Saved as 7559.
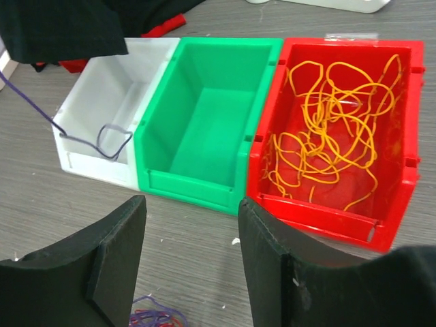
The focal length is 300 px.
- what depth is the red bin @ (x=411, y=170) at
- 219 mm
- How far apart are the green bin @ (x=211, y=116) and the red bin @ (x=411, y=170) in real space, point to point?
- 229 mm
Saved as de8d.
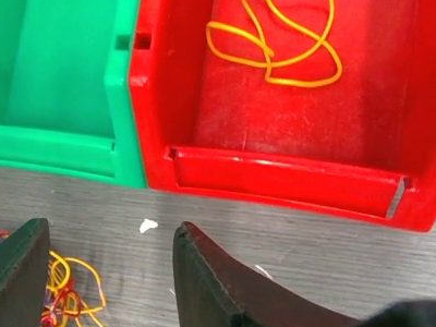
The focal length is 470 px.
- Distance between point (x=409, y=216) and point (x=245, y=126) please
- 88 mm
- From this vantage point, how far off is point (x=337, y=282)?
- 239 mm
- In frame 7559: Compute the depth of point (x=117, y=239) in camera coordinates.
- 93 mm
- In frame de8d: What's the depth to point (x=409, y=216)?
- 202 mm
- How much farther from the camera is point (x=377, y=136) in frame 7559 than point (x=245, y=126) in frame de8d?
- 38 mm
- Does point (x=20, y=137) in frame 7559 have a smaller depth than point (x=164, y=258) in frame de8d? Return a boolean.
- False
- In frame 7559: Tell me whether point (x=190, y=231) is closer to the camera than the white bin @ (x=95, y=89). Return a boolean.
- True
